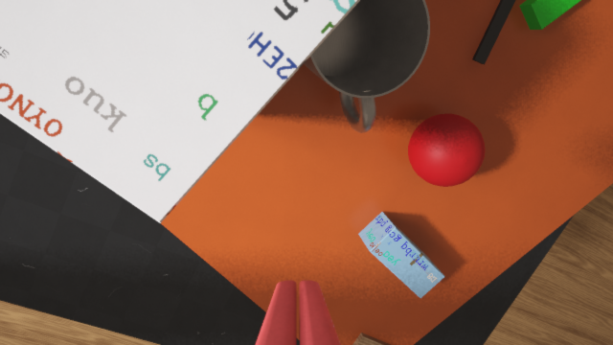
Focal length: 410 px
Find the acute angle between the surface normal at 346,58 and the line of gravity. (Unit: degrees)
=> 0
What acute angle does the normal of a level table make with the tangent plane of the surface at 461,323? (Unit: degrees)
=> 90
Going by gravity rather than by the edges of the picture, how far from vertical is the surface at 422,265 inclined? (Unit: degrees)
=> 90
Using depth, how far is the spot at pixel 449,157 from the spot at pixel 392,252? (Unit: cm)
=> 9.3
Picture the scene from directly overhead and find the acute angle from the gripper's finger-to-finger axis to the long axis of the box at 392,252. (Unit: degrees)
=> 46
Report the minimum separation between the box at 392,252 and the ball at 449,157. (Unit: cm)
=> 4.4
